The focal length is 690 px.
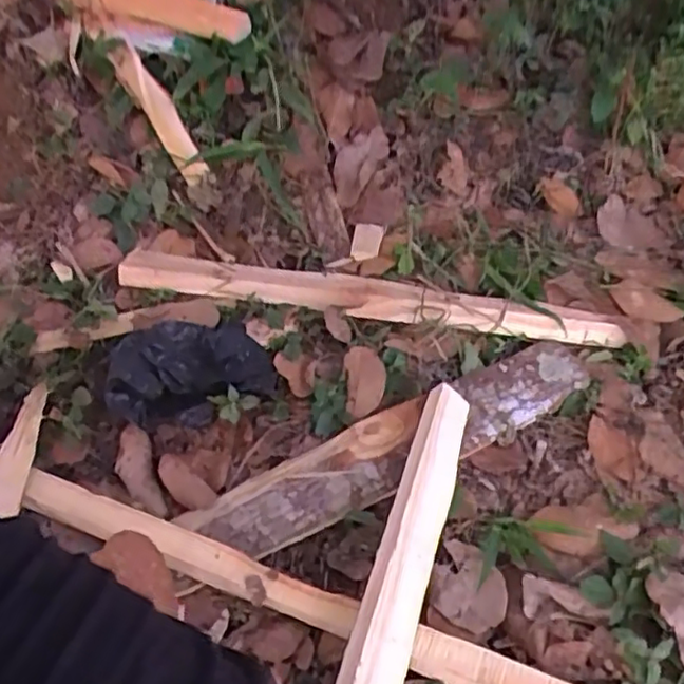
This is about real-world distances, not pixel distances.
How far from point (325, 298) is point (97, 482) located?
0.348 meters

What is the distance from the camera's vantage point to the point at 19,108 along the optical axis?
1030 millimetres

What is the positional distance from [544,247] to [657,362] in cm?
22.7

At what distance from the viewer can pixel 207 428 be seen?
2.565 ft

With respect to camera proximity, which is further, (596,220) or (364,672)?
(596,220)

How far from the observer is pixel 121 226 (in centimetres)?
95.7

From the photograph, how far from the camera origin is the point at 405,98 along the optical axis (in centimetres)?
111.0

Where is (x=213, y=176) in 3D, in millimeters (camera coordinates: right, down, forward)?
(-190, -244, 1022)

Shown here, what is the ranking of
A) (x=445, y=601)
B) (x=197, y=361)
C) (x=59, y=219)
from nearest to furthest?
(x=445, y=601), (x=197, y=361), (x=59, y=219)

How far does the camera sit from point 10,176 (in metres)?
1.005

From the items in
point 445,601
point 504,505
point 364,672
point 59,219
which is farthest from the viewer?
point 59,219

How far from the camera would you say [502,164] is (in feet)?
3.600

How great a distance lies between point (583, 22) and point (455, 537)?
0.822 metres

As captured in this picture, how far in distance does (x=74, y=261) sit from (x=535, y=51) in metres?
0.743

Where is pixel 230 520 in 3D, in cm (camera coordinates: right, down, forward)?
(-11.4, 18.3, 70.5)

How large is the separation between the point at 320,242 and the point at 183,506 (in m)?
0.426

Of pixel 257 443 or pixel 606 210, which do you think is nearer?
pixel 257 443

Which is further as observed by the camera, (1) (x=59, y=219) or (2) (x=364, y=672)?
(1) (x=59, y=219)

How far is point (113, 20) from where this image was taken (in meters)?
1.025

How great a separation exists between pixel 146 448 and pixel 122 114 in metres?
0.537

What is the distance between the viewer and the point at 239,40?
1.027 metres

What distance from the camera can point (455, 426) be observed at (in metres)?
0.768

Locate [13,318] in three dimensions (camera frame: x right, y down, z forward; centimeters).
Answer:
(-40.7, -2.9, 85.4)
